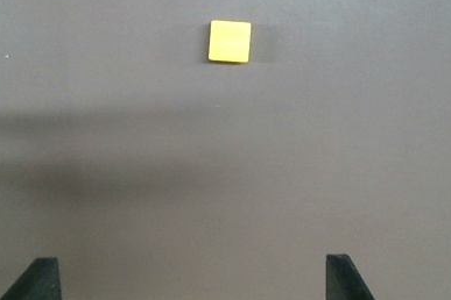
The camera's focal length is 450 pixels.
### How far the fingers are from the block?
A. 42cm
B. 72cm
C. 205cm
D. 121cm
A. 42cm

